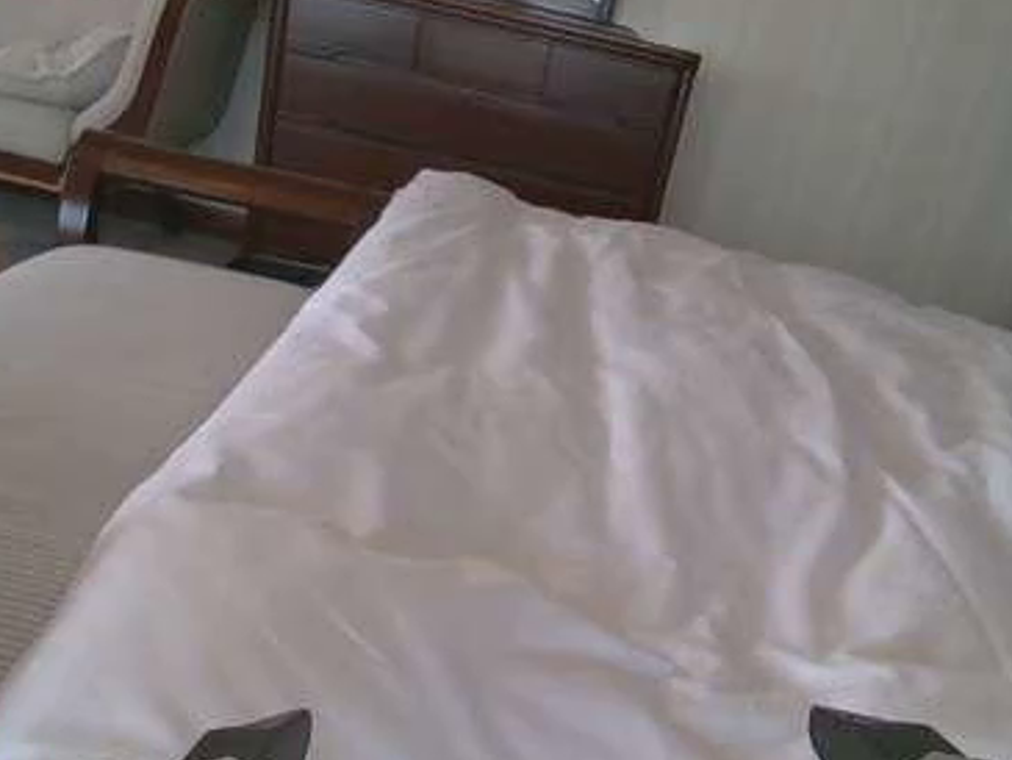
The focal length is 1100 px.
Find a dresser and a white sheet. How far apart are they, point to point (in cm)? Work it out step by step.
Dresser: at (397, 79), depth ≈ 295.8 cm
White sheet: at (569, 500), depth ≈ 67.8 cm
Offset in the image plane ≈ 114.9 cm
Depth offset = 295.8 - 67.8 = 228.0 cm
Straight-line distance = √(offset in the image plane² + depth offset²) = √(114.9² + 228.0²) = 255.3 cm
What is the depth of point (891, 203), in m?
3.520
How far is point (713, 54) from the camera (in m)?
3.358
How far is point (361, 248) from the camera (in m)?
1.191
